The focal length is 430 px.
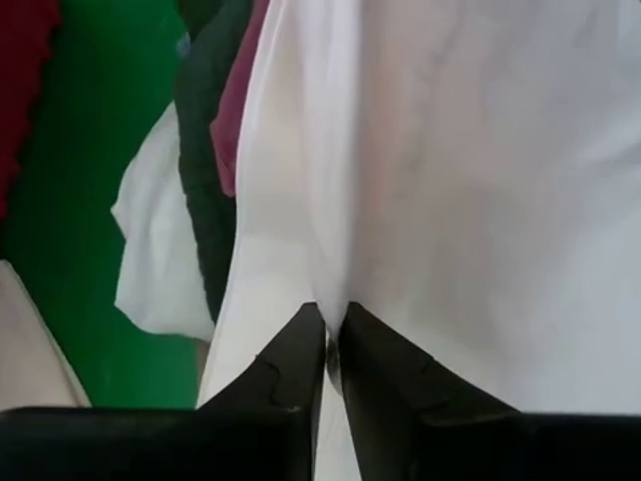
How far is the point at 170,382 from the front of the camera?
0.26 meters

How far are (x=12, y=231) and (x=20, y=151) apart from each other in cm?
6.0

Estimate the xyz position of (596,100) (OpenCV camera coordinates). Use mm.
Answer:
(115, -59, 192)

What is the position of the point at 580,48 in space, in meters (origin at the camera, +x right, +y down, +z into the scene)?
(0.107, -0.079, 0.188)

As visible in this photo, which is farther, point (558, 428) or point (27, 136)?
point (27, 136)

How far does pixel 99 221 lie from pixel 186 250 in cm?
15.2

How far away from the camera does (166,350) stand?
26.1 cm

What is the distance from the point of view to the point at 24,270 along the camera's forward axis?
278 mm

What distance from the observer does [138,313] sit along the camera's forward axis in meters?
0.18

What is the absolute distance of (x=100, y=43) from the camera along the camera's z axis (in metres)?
0.32

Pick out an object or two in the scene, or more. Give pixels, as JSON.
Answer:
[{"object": "white shirt", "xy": [454, 201]}]

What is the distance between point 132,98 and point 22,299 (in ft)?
0.53

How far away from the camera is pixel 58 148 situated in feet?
0.98

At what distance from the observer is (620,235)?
198mm

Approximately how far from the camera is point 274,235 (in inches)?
5.46

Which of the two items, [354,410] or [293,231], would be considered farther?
[293,231]

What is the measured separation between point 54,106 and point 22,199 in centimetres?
7.6

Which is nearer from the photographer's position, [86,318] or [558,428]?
[558,428]
